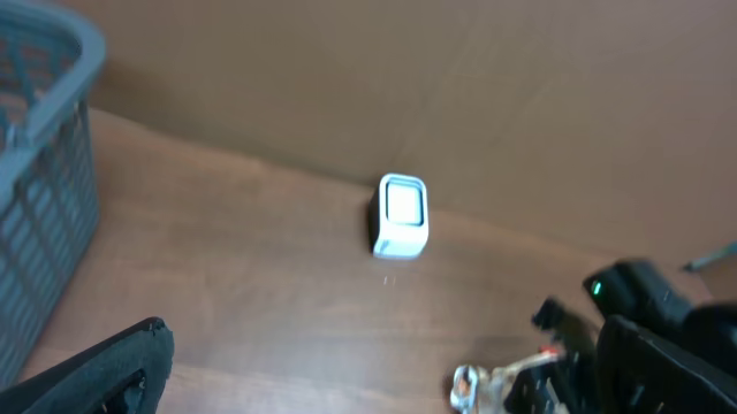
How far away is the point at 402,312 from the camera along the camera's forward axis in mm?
603

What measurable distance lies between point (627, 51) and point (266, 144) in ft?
1.906

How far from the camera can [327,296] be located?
0.576 m

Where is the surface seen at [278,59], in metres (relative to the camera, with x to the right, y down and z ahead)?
(-0.137, -0.223, 0.559)

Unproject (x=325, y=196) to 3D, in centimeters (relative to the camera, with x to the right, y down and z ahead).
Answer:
(-8.2, -2.2, 69.6)

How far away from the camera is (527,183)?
71.6 centimetres

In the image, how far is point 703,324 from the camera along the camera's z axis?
1.014 feet

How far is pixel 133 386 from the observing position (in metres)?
0.082

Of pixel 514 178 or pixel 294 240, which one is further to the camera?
pixel 514 178

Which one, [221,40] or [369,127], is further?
[369,127]

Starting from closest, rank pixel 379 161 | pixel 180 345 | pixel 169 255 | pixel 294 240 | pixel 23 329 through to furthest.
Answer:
pixel 23 329 → pixel 180 345 → pixel 169 255 → pixel 294 240 → pixel 379 161

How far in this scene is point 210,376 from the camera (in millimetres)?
457

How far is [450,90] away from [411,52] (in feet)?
0.287

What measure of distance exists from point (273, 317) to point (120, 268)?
0.214 metres

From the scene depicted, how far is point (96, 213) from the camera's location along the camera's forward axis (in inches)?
18.92

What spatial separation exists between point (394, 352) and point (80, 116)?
1.593 feet

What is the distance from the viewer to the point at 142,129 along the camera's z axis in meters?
0.647

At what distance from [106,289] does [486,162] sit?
0.619 metres

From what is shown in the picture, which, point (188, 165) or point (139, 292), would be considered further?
point (188, 165)

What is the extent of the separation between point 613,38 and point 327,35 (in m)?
0.391

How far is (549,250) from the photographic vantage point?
82.3 centimetres

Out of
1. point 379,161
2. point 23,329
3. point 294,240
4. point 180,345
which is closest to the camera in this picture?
point 23,329

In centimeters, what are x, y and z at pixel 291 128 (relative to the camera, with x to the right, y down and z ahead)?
(-13.6, -13.9, 65.3)
